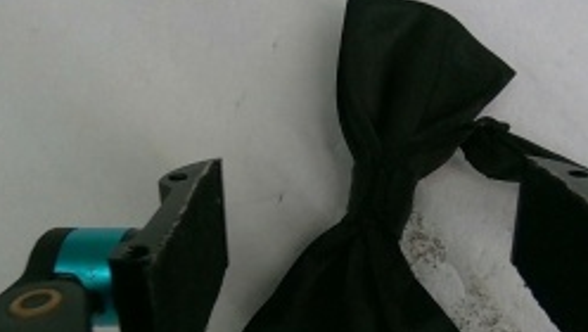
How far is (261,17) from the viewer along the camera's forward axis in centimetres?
14.2

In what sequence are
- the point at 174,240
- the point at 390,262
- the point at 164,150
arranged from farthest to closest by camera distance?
the point at 164,150, the point at 390,262, the point at 174,240

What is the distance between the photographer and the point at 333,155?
135mm

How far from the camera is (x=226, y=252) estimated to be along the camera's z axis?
128mm

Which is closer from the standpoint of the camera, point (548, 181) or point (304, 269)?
point (548, 181)

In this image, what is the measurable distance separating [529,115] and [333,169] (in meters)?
0.056

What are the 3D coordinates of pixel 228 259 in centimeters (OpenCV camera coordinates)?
(-1.6, 2.4, 13.0)

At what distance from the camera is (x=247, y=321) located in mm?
128

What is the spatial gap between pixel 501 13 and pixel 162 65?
0.094 m

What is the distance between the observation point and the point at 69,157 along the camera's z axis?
0.136 metres

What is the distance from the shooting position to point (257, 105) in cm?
13.8

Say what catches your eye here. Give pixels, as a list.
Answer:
- black fabric bow tie [385, 235]

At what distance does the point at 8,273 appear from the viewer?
0.425ft

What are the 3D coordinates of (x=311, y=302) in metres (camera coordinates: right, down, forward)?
(0.004, 0.031, 0.115)

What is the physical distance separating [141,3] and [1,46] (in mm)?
39

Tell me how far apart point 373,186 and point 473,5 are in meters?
0.063

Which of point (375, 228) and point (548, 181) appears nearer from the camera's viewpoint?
point (548, 181)

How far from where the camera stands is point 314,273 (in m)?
0.116
